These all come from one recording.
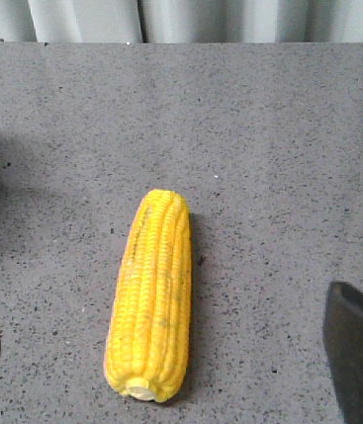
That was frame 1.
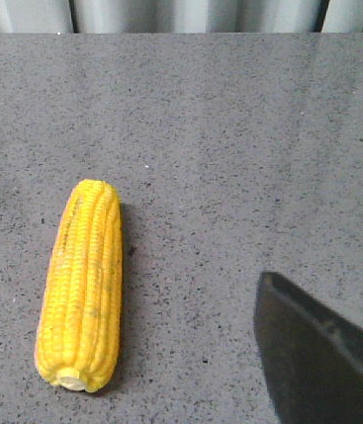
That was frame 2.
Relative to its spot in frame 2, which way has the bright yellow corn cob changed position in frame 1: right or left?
Right.

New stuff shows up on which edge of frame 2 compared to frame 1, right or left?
Right.

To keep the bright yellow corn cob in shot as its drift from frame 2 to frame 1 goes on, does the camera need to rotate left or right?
Right.

